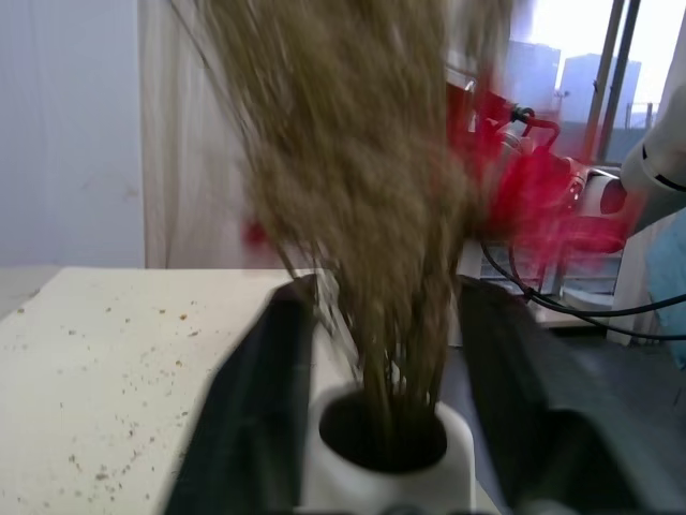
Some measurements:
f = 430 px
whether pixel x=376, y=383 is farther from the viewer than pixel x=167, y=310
No

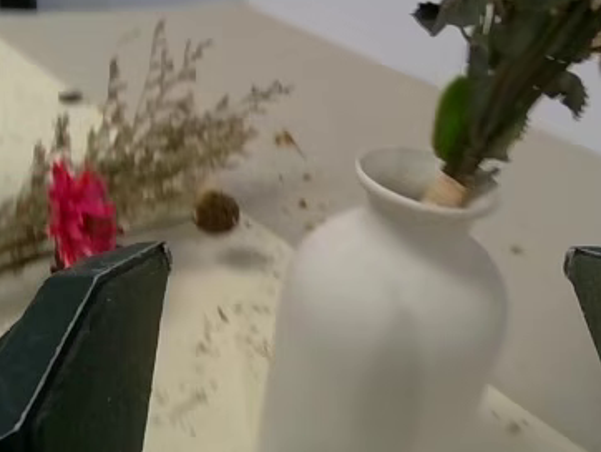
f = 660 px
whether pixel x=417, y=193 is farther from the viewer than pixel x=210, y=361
No

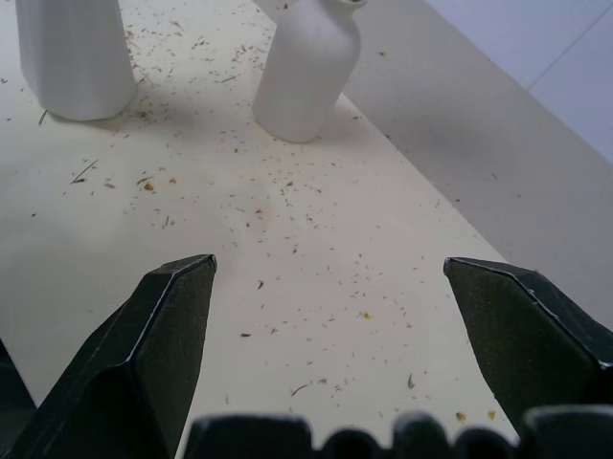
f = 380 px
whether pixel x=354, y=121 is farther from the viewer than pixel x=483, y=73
No

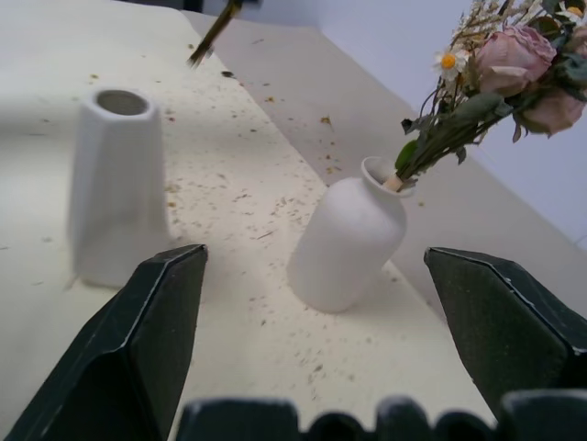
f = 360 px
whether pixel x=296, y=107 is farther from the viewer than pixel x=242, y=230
Yes

